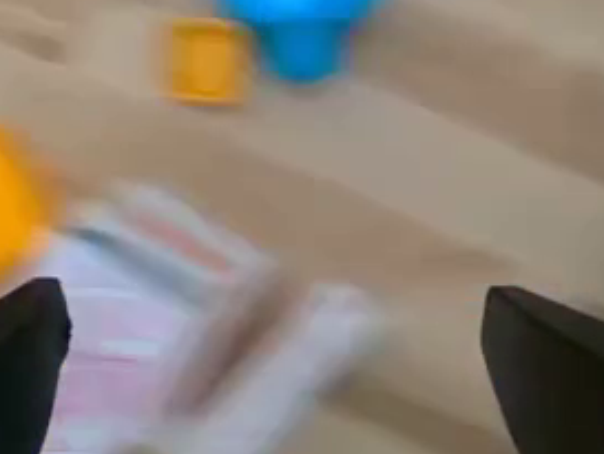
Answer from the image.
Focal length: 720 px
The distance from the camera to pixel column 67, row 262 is 27.2 centimetres.
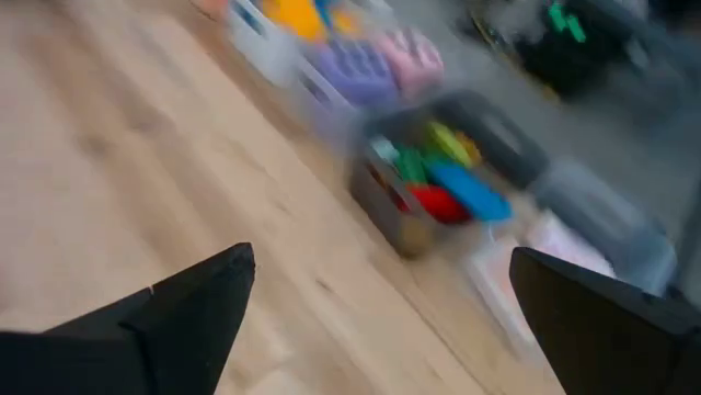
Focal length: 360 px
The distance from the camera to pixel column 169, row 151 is 34.7 centimetres.
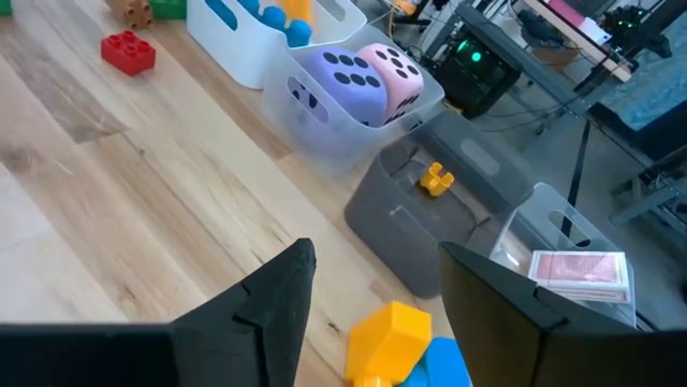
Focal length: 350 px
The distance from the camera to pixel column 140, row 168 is 27.5 centimetres.
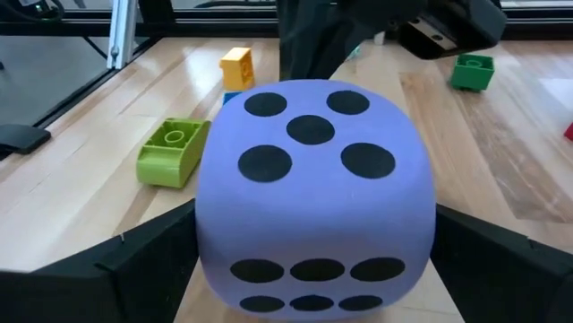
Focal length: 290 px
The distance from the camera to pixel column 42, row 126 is 26.2 centimetres.
